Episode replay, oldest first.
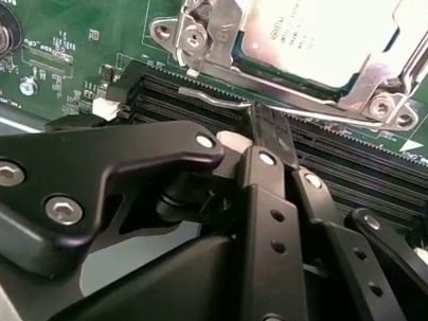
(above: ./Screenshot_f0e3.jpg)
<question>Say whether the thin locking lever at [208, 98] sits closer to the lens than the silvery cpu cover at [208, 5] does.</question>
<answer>no</answer>
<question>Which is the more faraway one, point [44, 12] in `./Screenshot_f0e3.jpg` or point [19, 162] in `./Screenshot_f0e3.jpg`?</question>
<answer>point [44, 12] in `./Screenshot_f0e3.jpg`</answer>
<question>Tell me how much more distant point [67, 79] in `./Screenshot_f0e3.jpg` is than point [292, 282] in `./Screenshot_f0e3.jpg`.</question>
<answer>9.9cm</answer>
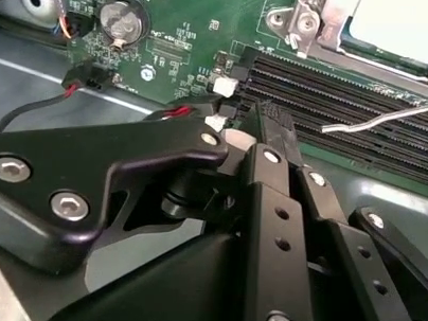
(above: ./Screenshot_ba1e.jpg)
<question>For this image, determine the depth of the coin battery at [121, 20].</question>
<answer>18.8cm</answer>
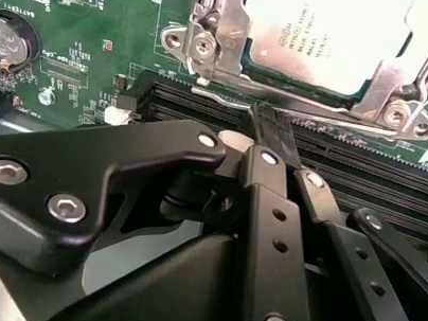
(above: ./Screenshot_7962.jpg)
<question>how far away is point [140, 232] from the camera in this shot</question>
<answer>10.7cm</answer>
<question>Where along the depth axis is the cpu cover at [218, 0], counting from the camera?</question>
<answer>13.1cm</answer>
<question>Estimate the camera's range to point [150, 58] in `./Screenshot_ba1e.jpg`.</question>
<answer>20.5cm</answer>
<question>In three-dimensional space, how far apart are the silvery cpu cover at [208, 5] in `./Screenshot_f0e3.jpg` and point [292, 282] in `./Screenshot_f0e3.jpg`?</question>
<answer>9.6cm</answer>
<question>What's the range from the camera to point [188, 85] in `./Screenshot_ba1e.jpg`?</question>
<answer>20.8cm</answer>
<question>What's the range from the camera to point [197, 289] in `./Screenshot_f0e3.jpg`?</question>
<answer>7.5cm</answer>
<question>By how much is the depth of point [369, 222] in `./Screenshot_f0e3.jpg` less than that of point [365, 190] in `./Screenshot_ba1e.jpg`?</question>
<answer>9.5cm</answer>
